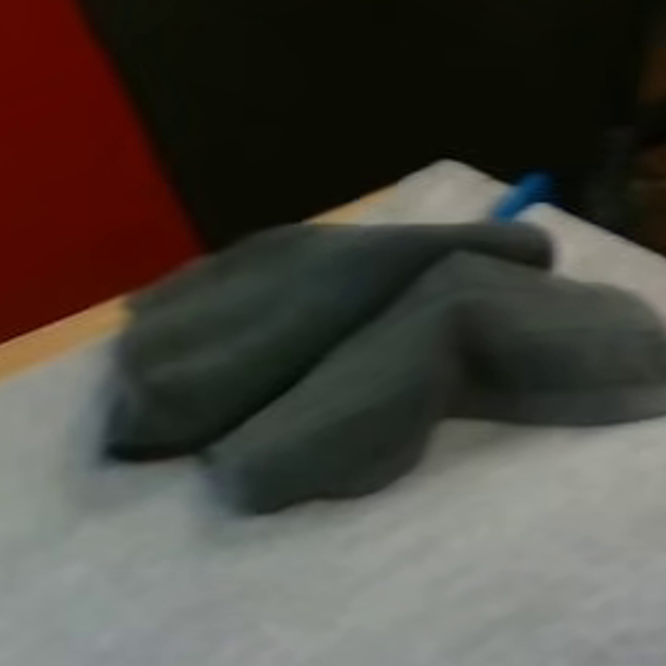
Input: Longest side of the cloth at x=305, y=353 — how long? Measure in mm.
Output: about 237 millimeters
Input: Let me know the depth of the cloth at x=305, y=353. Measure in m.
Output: about 0.663 meters
